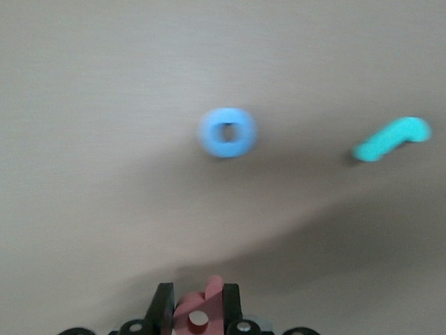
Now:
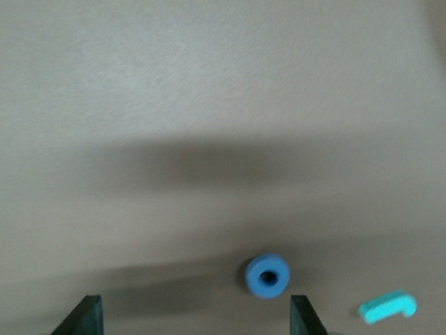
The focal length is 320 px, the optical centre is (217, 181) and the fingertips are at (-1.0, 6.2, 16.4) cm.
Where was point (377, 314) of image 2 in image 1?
[376, 149]
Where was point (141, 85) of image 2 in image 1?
out of view
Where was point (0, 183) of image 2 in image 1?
out of view
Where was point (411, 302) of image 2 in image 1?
[420, 125]
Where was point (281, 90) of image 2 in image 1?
out of view
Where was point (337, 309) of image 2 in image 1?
[326, 156]
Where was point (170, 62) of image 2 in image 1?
out of view
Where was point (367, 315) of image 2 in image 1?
[364, 155]
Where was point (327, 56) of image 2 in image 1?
out of view
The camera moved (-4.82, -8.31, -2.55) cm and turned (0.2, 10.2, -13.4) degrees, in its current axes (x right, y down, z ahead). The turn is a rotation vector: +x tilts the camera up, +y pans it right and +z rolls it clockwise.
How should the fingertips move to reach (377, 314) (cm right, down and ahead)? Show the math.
In image 1: (376, 149)
Lens distortion: small
With the camera's turn undone = (376, 149) rotated by (-0.2, -10.2, 13.4) degrees = (313, 181)
Shift in y = 181 - 314 = -133 px
Pixels from centre = 181 - 181 = 0 px
Depth = (focal length * move down - pixels from centre * move ahead) / shift = (320 * (-8.31) - 0 * (-2.55)) / (-133) = (-2659.2 - 0) / (-133) = -2659.2 / (-133) = 20.0 cm
Right of the camera = (x - centre x) * depth / focal length = (377 - 217) * 20.0 / 320 = 10.0 cm
Down from the camera = (y - centre y) * depth / focal length = (314 - 181) * 20.0 / 320 = 8.3 cm
From the fingertips = (right, down, depth) - fingertips = (10.0, 8.3, 20.0) - (-1.0, 6.2, 16.4) = (11.0, 2.1, 3.6) cm
Between the fingers? no
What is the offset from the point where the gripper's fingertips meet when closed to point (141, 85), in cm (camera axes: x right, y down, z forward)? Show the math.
In image 1: out of view, so can't triangulate
Depth ≈ 16.9 cm
Right of the camera = (x - centre x) * depth / focal length = (141 - 217) * 16.9 / 320 = -4.0 cm
Down from the camera = (y - centre y) * depth / focal length = (85 - 181) * 16.9 / 320 = -5.1 cm
From the fingertips = (right, down, depth) - fingertips = (-4.0, -5.1, 16.9) - (-1.0, 6.2, 16.4) = (-3.0, -11.3, 0.5) cm
Between the fingers? no
